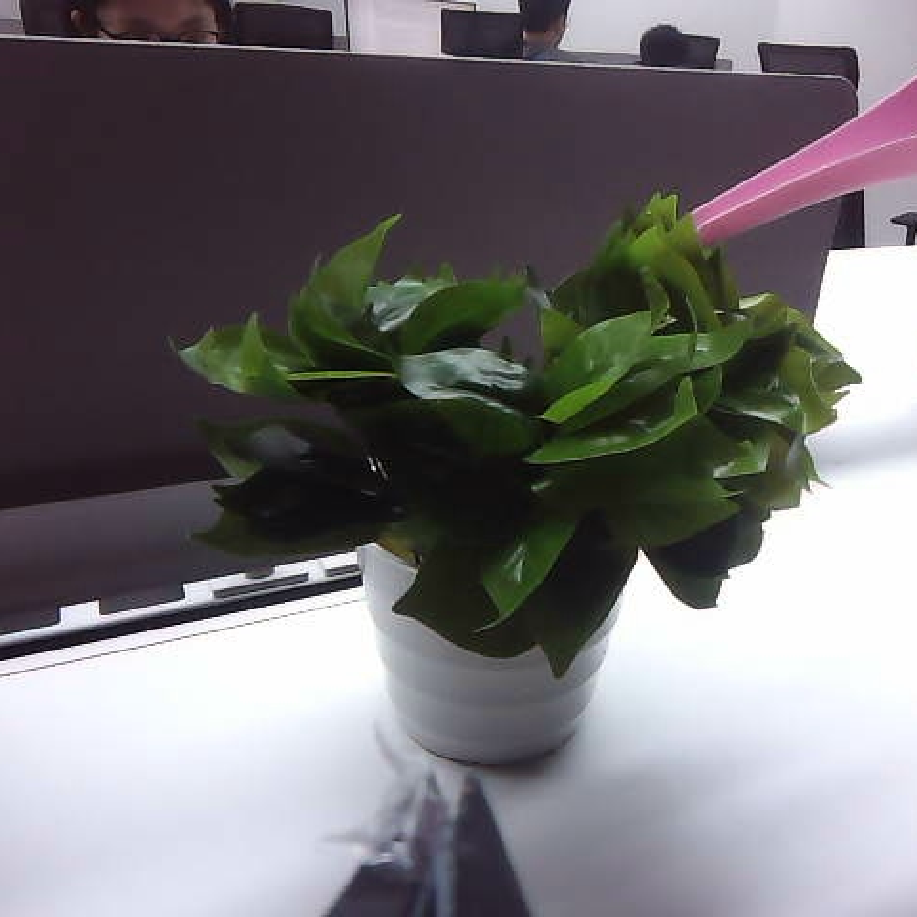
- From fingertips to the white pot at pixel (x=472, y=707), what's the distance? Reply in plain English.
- 0.365 m, roughly.
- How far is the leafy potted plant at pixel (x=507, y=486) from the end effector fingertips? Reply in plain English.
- The leafy potted plant at pixel (x=507, y=486) is 0.231 m away.
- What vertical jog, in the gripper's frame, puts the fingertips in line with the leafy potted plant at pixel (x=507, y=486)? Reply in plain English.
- The up/down move of the end effector in its own frame that lines it up with the leafy potted plant at pixel (x=507, y=486) is 0.086 m down.
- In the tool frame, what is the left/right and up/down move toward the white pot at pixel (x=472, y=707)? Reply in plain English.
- To center the white pot at pixel (x=472, y=707) on the tool axis, the gripper moves 0.023 m left and 0.250 m down.
